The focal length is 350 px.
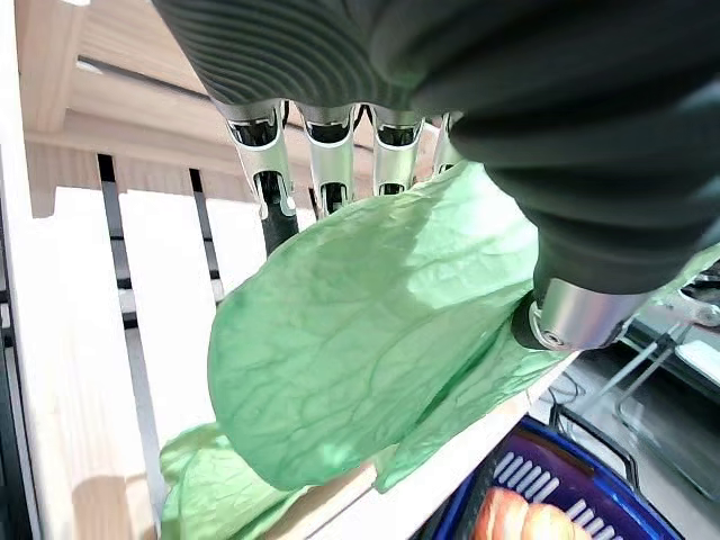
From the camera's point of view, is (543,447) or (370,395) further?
(543,447)

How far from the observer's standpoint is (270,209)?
0.15 m

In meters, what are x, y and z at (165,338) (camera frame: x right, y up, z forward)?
(-0.197, -0.046, 0.345)

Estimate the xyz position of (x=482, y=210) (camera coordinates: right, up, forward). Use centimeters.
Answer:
(4.2, 3.0, 13.2)

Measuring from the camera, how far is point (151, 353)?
0.33 m

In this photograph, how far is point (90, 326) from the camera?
30.5 cm

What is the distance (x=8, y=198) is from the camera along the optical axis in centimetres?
17.7

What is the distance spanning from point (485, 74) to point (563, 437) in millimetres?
701

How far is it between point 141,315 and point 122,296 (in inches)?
0.93

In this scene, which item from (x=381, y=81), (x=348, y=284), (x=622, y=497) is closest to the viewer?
(x=381, y=81)

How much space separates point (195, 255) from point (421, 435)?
33.0 centimetres

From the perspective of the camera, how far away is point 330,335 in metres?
0.12

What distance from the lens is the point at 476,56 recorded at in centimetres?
5.5

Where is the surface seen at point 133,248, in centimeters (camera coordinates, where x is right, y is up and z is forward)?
(-22.9, 4.2, 34.5)

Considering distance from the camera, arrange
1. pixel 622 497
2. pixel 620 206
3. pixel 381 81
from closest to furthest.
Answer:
pixel 620 206 < pixel 381 81 < pixel 622 497

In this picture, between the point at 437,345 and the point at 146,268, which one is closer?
the point at 437,345

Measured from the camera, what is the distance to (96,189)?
0.33 meters

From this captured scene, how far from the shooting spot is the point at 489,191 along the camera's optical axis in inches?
5.11

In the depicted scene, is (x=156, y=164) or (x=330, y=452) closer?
(x=330, y=452)

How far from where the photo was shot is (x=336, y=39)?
0.231 ft

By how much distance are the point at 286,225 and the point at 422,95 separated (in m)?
0.09

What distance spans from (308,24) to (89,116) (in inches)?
14.96

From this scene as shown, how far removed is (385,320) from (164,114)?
36.9 cm
